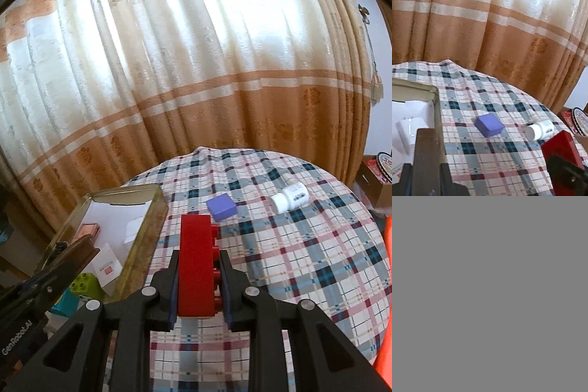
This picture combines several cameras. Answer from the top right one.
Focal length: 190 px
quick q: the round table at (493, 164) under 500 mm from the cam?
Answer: yes
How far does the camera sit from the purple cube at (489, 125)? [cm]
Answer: 32.8 cm
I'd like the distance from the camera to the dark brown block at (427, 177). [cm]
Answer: 9.1 cm
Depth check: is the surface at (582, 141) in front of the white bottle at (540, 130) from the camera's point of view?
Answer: no
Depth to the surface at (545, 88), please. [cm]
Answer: 88.4 cm
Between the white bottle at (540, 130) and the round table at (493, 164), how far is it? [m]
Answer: 0.127 m
